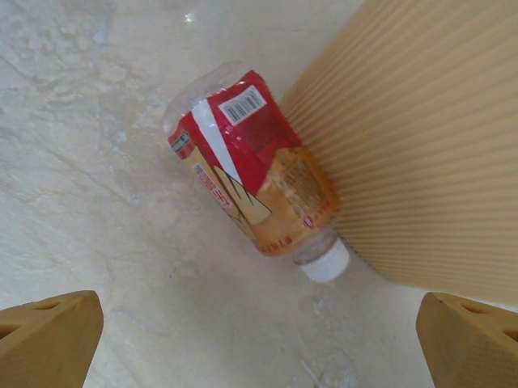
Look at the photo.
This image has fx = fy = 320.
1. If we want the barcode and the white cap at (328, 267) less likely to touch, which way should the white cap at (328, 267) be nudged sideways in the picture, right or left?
right
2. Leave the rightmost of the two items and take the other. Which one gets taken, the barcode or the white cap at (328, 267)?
the barcode
